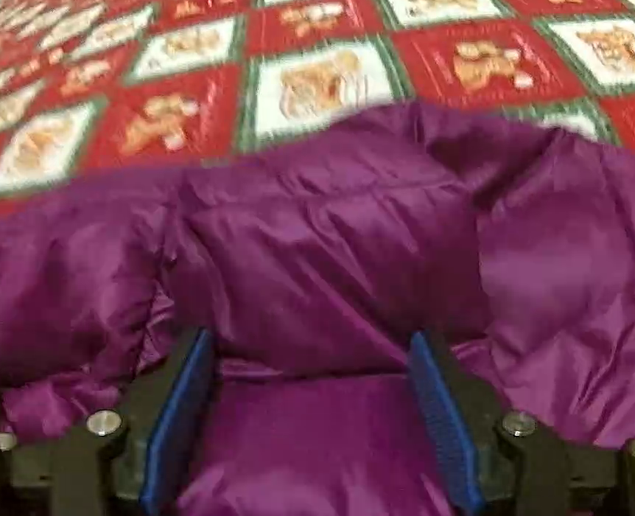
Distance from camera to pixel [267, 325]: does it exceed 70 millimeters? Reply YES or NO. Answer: YES
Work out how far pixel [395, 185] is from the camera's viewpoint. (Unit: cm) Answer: approximately 11.4 centimeters
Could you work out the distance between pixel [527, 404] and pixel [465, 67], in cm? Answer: approximately 19.2 centimeters
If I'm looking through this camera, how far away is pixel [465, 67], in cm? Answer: approximately 22.8 centimeters
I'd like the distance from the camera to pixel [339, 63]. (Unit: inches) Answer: approximately 9.9 inches
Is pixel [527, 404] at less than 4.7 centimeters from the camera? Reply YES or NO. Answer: NO
